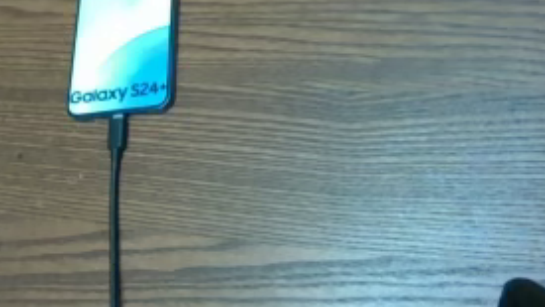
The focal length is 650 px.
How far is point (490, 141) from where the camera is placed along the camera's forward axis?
350 millimetres

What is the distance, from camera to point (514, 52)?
14.16 inches

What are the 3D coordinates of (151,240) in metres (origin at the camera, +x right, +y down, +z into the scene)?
(-0.072, 0.051, 0.382)

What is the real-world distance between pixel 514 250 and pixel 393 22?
0.454ft

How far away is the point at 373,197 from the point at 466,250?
2.02 inches

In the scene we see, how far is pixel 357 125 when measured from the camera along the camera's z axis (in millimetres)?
370

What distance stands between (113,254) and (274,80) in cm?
14.2

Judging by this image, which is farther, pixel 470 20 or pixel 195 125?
pixel 195 125

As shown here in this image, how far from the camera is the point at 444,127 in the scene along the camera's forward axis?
1.174ft

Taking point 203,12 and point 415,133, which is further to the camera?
point 203,12

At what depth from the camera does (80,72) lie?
42.0cm

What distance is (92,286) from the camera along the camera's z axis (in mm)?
383

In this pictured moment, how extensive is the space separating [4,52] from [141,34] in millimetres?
117

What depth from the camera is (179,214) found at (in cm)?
38.2

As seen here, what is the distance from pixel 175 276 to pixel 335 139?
0.391 feet

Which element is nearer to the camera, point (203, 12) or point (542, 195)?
point (542, 195)

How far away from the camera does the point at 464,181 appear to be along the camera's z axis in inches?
13.71

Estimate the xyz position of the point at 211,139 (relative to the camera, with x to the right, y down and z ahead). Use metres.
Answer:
(-0.038, -0.009, 0.390)

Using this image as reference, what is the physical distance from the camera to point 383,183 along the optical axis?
14.09 inches

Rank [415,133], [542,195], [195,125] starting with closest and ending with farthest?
[542,195] → [415,133] → [195,125]

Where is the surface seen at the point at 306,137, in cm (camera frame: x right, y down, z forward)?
(1.8, -1.0, 37.6)

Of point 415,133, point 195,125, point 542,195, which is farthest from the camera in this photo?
point 195,125

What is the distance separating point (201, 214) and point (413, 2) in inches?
6.88
